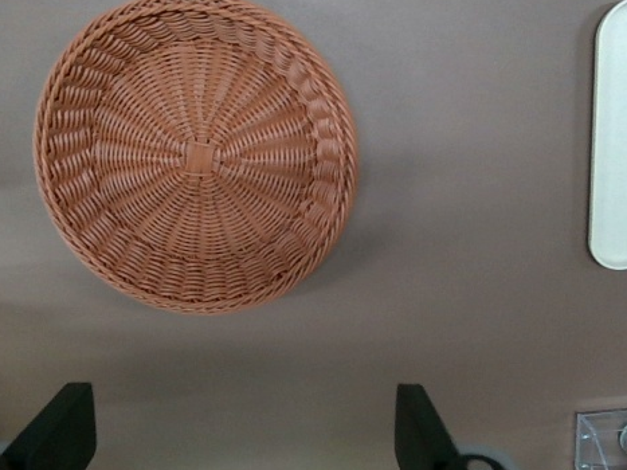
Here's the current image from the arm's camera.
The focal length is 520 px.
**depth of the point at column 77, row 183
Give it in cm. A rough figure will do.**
49 cm

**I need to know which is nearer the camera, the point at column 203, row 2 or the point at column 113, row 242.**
The point at column 203, row 2

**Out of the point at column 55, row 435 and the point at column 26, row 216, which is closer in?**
The point at column 55, row 435

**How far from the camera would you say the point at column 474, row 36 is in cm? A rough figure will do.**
49 cm

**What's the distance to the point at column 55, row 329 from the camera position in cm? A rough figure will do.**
57 cm

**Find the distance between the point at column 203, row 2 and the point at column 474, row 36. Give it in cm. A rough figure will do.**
25 cm

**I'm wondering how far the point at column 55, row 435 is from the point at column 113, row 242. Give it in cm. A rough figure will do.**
41 cm

